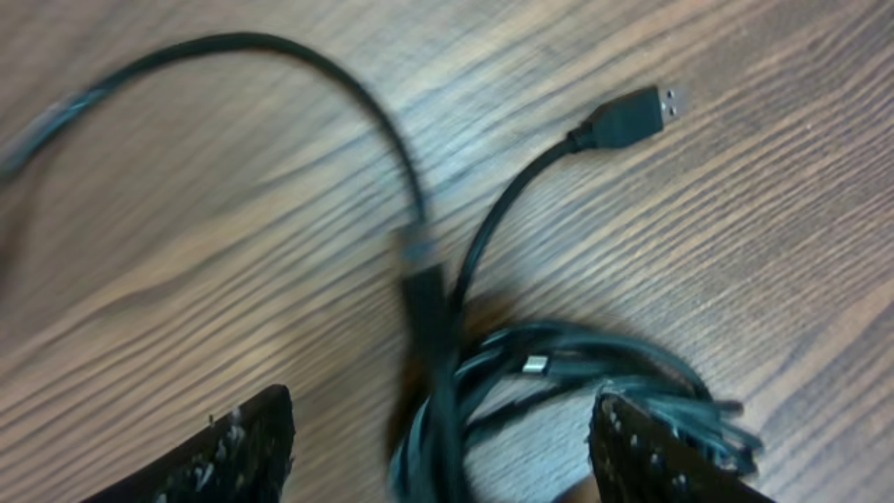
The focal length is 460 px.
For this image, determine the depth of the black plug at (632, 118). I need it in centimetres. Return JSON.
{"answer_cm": 16.3}
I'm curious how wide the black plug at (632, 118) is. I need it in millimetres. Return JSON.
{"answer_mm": 18}
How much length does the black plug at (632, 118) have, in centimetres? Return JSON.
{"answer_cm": 4.4}
